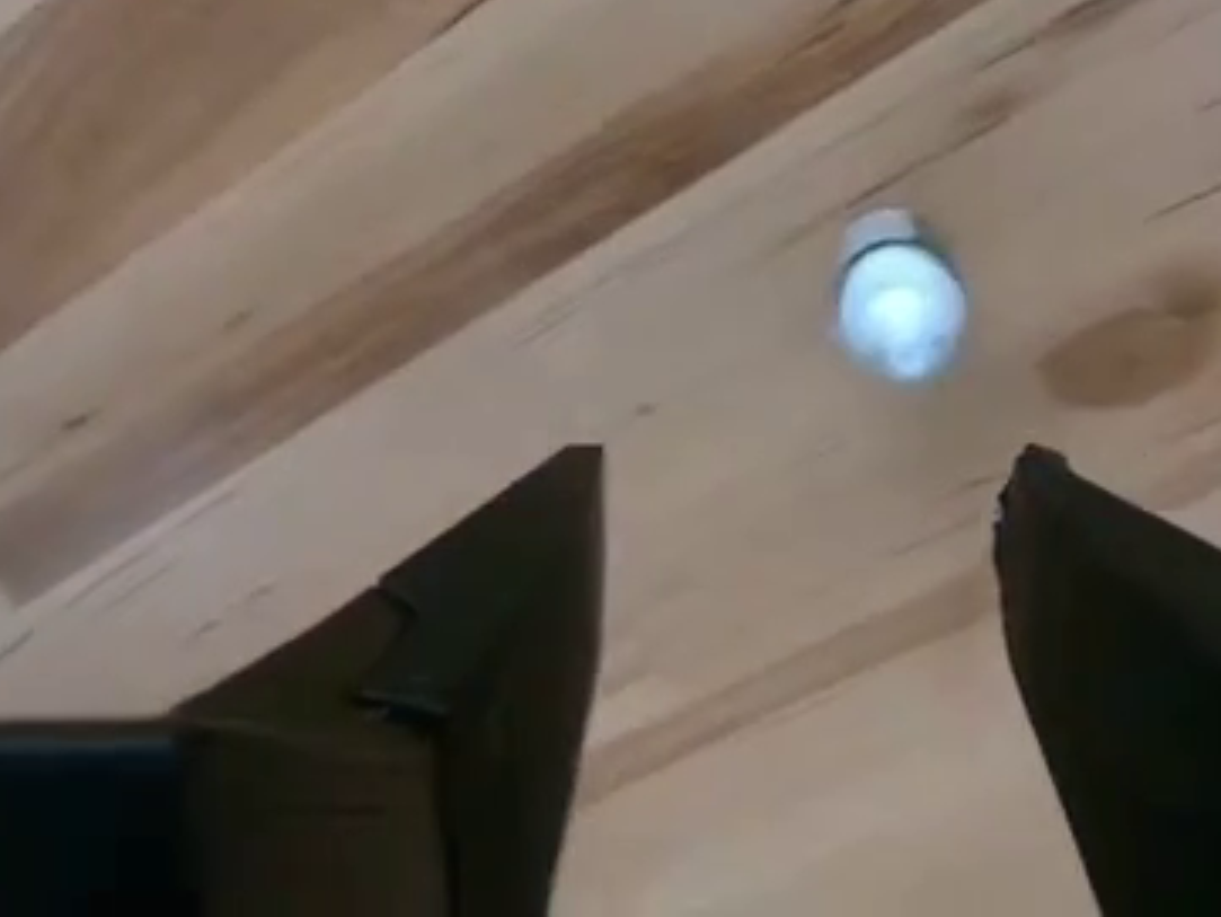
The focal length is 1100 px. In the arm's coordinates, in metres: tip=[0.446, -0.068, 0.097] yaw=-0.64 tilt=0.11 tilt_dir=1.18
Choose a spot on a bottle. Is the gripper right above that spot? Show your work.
Bottle: pixel (901, 292)
Where the gripper would land: (792, 307)
Error right in the image ≈ 0.014 m
Error up in the image ≈ 0.012 m
Image right, in the arm's axes = (cos(yaw), sin(yaw)) = (cos(-0.64), sin(-0.64)) = (0.802, -0.597)
Image up, in the arm's axes = (-sin(yaw), cos(yaw)) = (0.597, 0.802)
Move = error right * image right + error up * image up = 0.014 * (0.802, -0.597) + 0.012 * (0.597, 0.802) = (0.018, 0.001) m
Goal = tip + move = (0.446, -0.068) + (0.018, 0.001) = (0.464, -0.067) m
Length of the move = sqrt(0.018^2 + 0.001^2) = 0.018 m
Lined up (within 0.02 m)? 0.018 < 0.02, so yes
